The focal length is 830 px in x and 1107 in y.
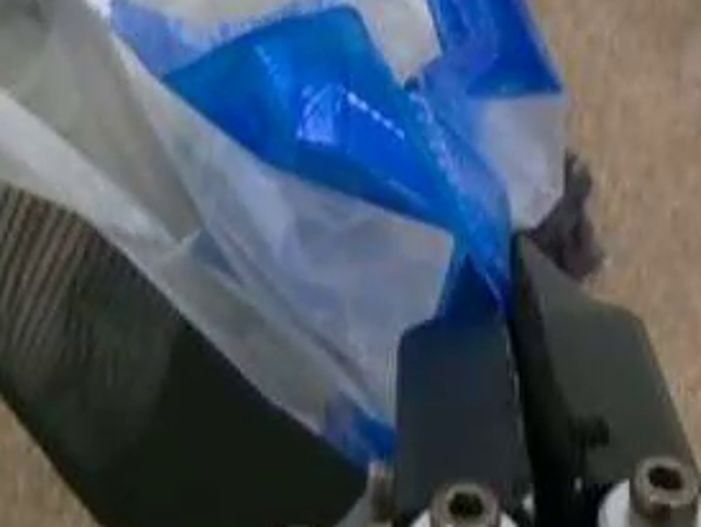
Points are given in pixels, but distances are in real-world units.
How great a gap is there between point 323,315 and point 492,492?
0.052 metres

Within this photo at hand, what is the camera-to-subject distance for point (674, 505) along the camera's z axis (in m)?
0.080

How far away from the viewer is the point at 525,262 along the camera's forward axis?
119 millimetres

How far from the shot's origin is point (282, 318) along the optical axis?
0.136 m

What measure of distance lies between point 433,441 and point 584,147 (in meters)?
0.430

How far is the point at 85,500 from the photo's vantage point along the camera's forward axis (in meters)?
0.388

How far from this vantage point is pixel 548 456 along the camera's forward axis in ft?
0.317

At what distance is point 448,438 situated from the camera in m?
0.096

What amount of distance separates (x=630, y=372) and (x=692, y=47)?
485 mm

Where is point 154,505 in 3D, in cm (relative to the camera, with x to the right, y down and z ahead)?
(-8.2, 7.7, 35.5)

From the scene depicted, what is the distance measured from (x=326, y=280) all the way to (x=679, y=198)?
0.397 meters

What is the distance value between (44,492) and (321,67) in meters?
0.348

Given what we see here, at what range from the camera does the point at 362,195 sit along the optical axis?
124mm

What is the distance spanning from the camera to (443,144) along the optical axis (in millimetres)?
124

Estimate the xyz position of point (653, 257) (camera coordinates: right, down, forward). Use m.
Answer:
(0.172, -0.003, 0.457)

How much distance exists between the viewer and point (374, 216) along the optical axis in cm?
12.5

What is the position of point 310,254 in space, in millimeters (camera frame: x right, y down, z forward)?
(-6, -1, 131)
